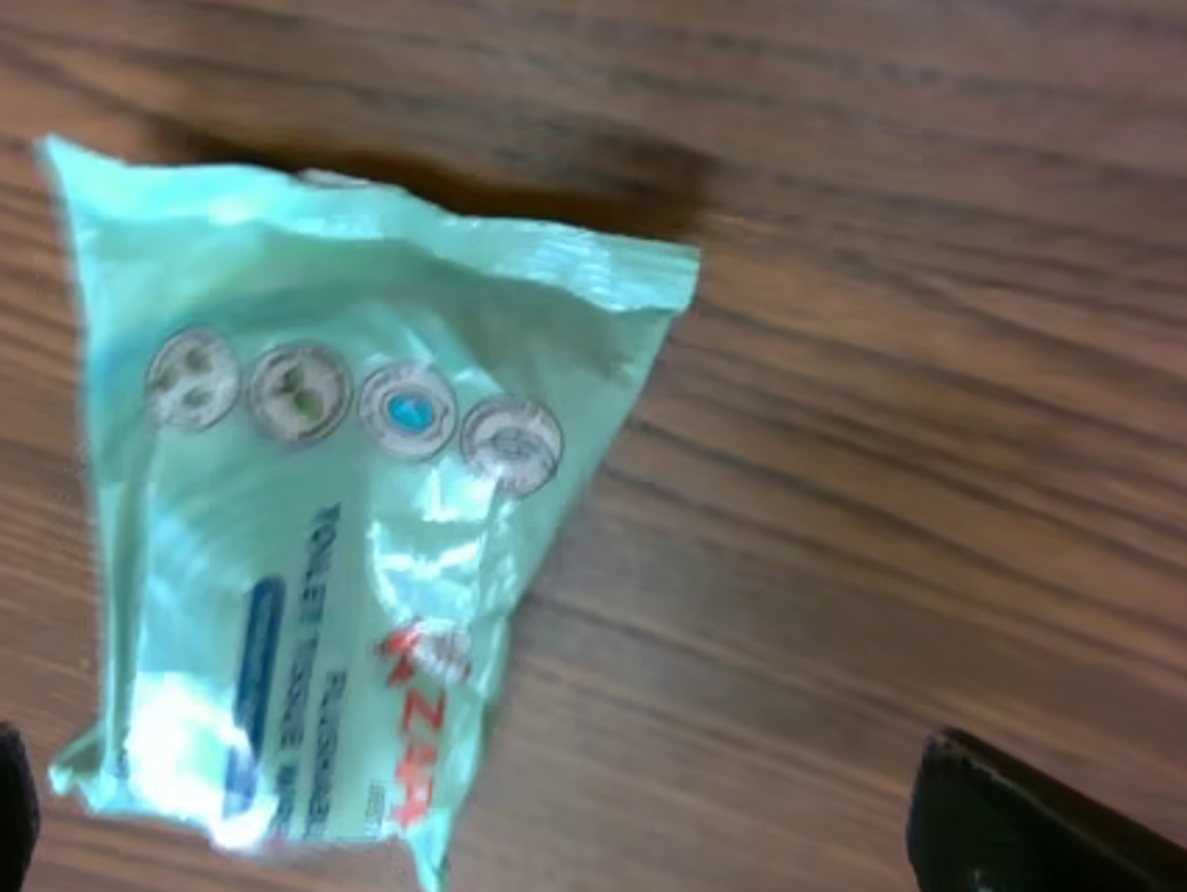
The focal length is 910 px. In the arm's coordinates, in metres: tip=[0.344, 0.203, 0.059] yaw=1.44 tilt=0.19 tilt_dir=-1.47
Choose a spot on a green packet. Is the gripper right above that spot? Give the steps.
Green packet: at (369, 363)
Spot straight below the gripper: (516, 574)
Gap right in the image ≈ -0.020 m
Gap up in the image ≈ 0.030 m
Image right, in the arm's axes = (cos(yaw), sin(yaw)) = (cos(1.44), sin(1.44)) = (0.130, 0.991)
Image up, in the arm's axes = (-sin(yaw), cos(yaw)) = (-0.991, 0.130)
Move = gap right × image right + gap up × image up = -0.020 × (0.130, 0.991) + 0.030 × (-0.991, 0.130) = (-0.032, -0.016) m
New position = tip + move = (0.344, 0.203) + (-0.032, -0.016) = (0.312, 0.187) m
Length of the move = √((-0.032)² + (-0.016)²) = 0.036 m
Lined up (within 0.02 m)? 0.036 ≥ 0.02, so no
